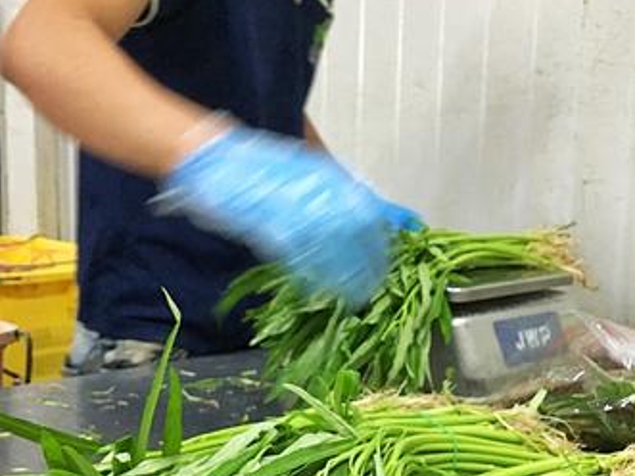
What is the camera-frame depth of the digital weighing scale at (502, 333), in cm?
142.1
